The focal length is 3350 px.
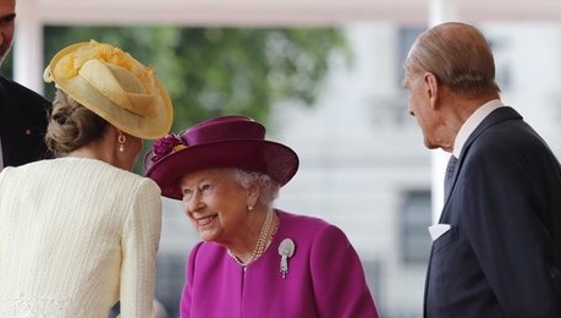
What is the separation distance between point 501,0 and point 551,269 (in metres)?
13.5

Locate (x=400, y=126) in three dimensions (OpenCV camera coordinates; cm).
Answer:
(228, -62, 6379)

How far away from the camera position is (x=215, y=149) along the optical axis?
936 cm

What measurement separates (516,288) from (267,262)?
1.47 meters

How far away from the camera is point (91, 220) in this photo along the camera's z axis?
8.10 meters

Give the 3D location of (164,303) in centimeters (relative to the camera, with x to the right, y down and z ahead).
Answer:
(-169, 211, 4881)

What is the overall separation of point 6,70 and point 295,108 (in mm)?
23643

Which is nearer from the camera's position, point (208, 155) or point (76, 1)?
point (208, 155)

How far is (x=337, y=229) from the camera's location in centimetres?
951

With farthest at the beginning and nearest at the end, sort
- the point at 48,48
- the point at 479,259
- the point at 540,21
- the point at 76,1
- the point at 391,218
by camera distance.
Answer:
the point at 391,218 → the point at 48,48 → the point at 540,21 → the point at 76,1 → the point at 479,259

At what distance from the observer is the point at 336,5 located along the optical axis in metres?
22.0

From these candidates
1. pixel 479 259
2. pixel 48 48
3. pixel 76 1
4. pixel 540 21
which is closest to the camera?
pixel 479 259

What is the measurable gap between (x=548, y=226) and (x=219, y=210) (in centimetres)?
130

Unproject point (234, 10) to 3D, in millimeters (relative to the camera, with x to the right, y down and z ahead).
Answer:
(-310, -991, 22336)

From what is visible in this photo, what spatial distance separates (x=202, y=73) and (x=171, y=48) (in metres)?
0.87

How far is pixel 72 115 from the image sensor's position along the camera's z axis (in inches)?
325

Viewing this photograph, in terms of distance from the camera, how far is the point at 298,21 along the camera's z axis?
2355cm

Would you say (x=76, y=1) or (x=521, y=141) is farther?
(x=76, y=1)

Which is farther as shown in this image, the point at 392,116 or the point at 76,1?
the point at 392,116

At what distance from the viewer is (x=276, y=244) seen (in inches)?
378

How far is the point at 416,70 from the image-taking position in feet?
28.8

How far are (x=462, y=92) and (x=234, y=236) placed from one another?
1.12 metres

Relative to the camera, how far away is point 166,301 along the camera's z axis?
49.0 m
